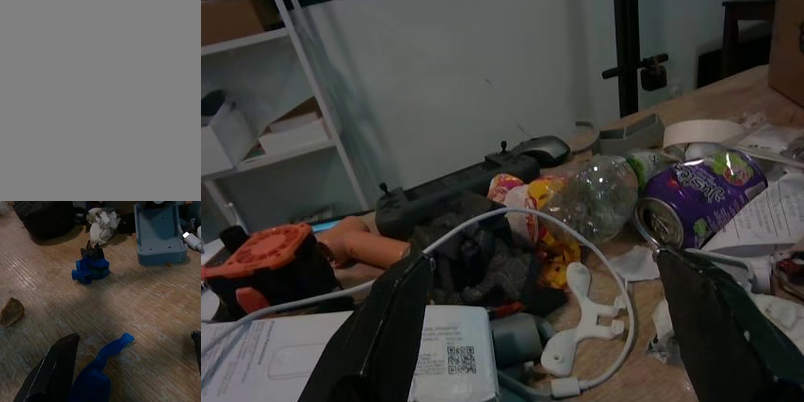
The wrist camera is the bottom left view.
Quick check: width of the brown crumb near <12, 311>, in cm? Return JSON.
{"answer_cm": 1.7}
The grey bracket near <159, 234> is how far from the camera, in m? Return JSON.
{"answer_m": 0.195}
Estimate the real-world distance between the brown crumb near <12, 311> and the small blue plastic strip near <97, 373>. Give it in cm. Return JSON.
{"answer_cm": 9.6}
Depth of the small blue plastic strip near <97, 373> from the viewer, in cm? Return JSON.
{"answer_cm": 10.5}
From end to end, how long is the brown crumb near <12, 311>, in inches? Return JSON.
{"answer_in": 1.0}
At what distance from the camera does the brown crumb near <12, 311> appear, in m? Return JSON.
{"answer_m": 0.154}
